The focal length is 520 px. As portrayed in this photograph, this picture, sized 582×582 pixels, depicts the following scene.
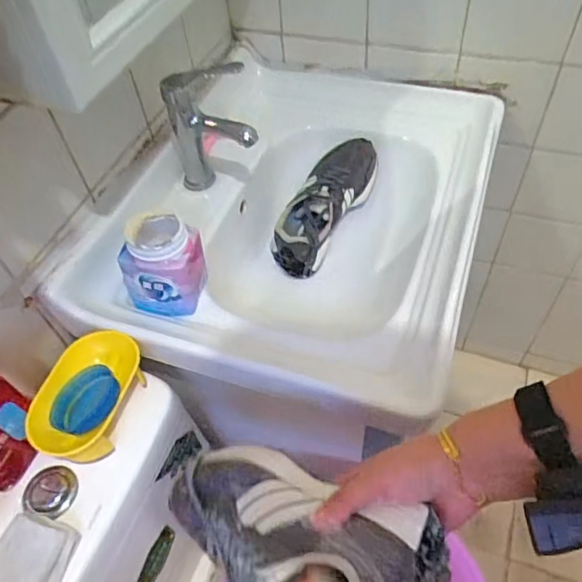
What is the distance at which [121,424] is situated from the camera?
0.604m

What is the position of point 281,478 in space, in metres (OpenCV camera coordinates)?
(-0.008, 0.158, 0.435)

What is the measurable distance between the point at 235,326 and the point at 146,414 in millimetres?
152

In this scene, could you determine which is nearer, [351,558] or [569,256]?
[351,558]

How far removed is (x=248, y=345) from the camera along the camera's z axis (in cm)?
62.4

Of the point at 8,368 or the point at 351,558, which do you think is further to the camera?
the point at 8,368

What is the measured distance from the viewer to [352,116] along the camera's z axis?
38.06 inches

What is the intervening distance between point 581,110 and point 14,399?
93.5 cm

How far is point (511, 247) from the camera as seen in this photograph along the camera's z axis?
1169 millimetres

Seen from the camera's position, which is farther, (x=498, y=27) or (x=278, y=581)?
(x=498, y=27)

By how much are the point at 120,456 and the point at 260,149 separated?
59.9 centimetres

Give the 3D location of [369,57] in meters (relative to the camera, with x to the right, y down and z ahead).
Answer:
(0.143, -0.423, 0.936)

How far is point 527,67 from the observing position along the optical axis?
2.730 ft

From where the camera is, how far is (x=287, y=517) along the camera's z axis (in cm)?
39.6

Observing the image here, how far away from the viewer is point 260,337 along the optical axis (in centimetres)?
64.3

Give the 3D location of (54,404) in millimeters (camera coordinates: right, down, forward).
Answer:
(-260, 125, 569)

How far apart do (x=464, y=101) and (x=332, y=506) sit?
80.4 centimetres

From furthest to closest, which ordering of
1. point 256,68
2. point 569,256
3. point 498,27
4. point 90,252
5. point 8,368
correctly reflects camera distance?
1. point 569,256
2. point 256,68
3. point 498,27
4. point 90,252
5. point 8,368

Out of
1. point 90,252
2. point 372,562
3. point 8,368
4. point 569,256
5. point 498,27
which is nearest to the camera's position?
point 372,562

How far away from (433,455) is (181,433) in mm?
382

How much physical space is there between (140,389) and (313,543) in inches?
13.29

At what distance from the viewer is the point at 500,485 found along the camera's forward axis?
376 mm

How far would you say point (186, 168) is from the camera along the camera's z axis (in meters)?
0.815
